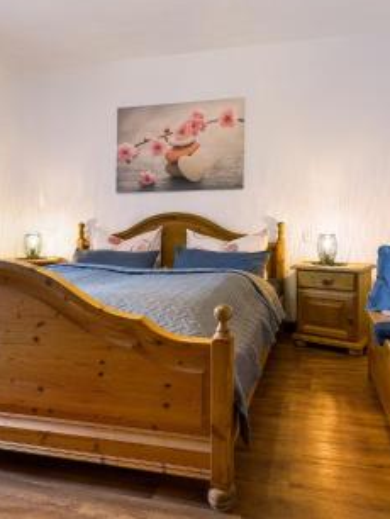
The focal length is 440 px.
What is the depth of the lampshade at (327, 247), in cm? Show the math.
Endpoints: (327, 233), (327, 265)
Actual span: about 24.7 cm
Apparent span = 265 - 233 = 32 px
Depth = focal length * actual span / apparent span = 440 * 24.7 / 32 = 339.6 cm
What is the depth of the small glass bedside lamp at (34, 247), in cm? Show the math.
Endpoints: (33, 232), (33, 259)
Actual span: about 25.2 cm
Apparent span = 259 - 232 = 27 px
Depth = focal length * actual span / apparent span = 440 * 25.2 / 27 = 410.7 cm
